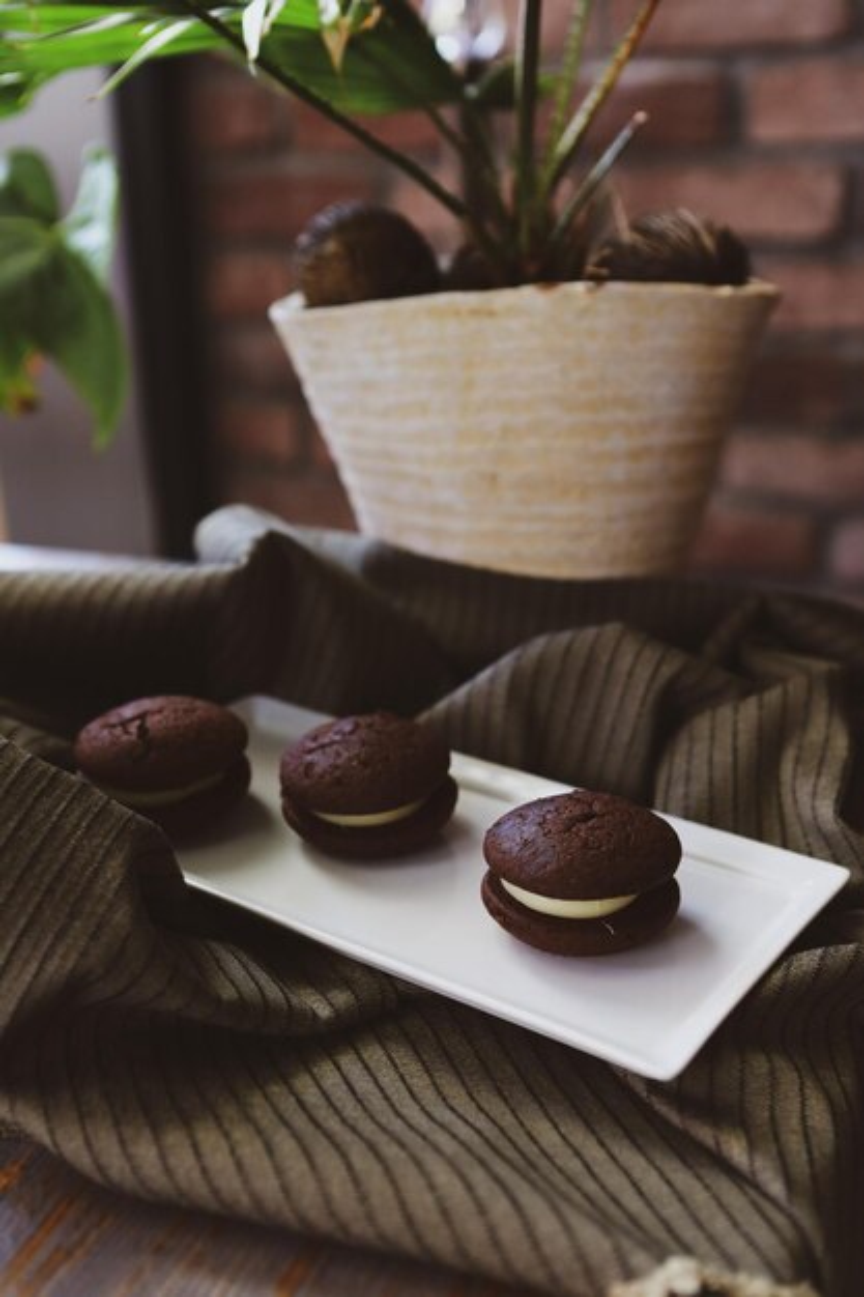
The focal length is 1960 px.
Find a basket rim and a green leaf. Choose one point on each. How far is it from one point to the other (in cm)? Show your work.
Basket rim: pixel (516, 295), depth: about 89.4 cm
Green leaf: pixel (83, 338), depth: about 113.0 cm
Gap in the image plane: about 24.0 cm
Depth gap = 113.0 - 89.4 = 23.6 cm
Total distance = sqrt(gap in the image plane^2 + depth gap^2) = sqrt(24.0^2 + 23.6^2) = 33.7 cm
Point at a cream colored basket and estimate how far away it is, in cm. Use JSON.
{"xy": [531, 419], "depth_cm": 92.3}
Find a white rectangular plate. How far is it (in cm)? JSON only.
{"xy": [479, 954], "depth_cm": 73.0}
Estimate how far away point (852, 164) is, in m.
1.109
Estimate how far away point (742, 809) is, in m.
0.815
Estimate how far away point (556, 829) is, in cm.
73.4
